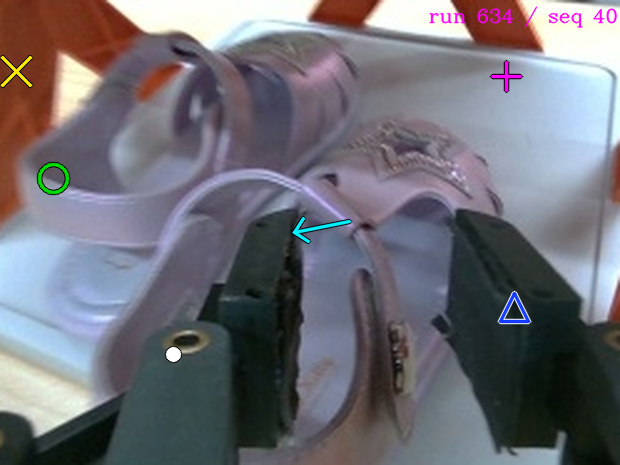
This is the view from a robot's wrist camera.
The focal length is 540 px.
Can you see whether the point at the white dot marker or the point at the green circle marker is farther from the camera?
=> That would be the point at the green circle marker.
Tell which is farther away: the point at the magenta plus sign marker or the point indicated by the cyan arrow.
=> The point at the magenta plus sign marker is the more distant one.
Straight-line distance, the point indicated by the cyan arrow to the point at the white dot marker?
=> About 1.4 in apart.
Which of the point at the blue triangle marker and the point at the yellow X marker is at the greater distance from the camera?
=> It's the point at the yellow X marker.
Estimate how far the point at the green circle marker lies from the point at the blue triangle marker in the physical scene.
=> I get 5.9 in.
